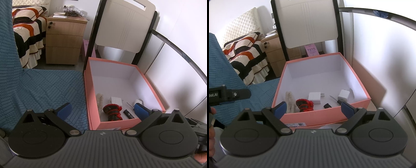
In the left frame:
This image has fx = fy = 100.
farther one between the blue patterned cover seen at (45, 88) and the pink box seen at (149, 84) = pink box
farther one between point (132, 42) and the small black stick seen at (129, 114) = point (132, 42)
farther one between point (159, 121) and point (95, 3) = point (95, 3)
farther one between point (39, 90) and point (161, 65) = point (161, 65)
farther one between point (173, 117) and point (132, 28) = point (132, 28)
